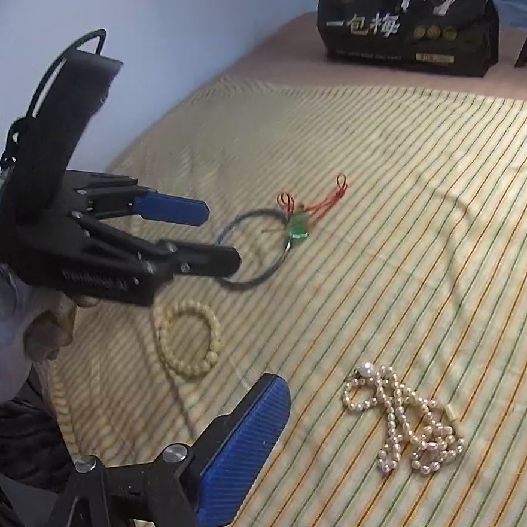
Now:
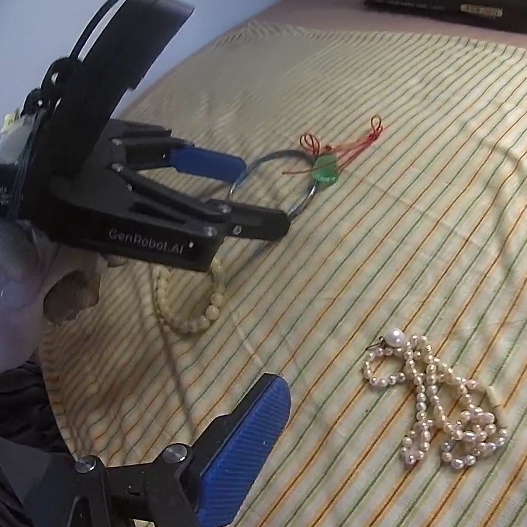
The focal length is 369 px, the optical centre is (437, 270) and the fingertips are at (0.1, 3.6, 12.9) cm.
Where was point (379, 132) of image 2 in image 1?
[345, 189]
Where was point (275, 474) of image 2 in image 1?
[276, 489]
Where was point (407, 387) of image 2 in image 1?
[379, 409]
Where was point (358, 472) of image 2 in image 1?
[344, 482]
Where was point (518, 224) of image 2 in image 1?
[466, 265]
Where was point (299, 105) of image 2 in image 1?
[273, 165]
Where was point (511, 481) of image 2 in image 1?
[471, 482]
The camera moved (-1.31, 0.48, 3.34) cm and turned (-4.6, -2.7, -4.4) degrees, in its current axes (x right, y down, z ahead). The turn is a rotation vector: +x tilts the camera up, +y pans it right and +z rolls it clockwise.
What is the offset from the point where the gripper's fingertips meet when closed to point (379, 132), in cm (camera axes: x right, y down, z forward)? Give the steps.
Same point in image 1: (345, 189)
Lens distortion: too large to triangulate
Depth by eye ≈ 23.7 cm
Right of the camera ≈ -4.0 cm
Down from the camera ≈ -9.4 cm
Offset = (right, down, depth) - fingertips = (-4.0, -9.4, 23.7) - (0.1, 3.6, 12.9) = (-4.1, -13.0, 10.8) cm
If I closed now, would that point be between the fingertips? no
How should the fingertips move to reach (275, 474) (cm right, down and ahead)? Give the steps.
Same point in image 1: (276, 489)
Lens distortion: too large to triangulate
Depth by eye ≈ 13.3 cm
Right of the camera ≈ -7.2 cm
Down from the camera ≈ 9.0 cm
Offset = (right, down, depth) - fingertips = (-7.2, 9.0, 13.3) - (0.1, 3.6, 12.9) = (-7.3, 5.4, 0.4) cm
If I closed now, would that point be between the fingertips? no
